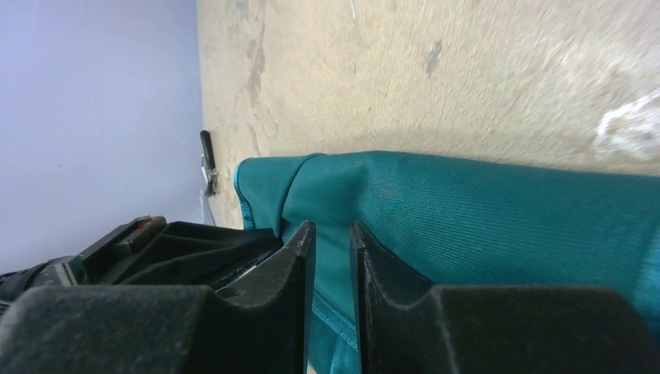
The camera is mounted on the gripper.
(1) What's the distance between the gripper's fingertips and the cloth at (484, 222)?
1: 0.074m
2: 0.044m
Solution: 1
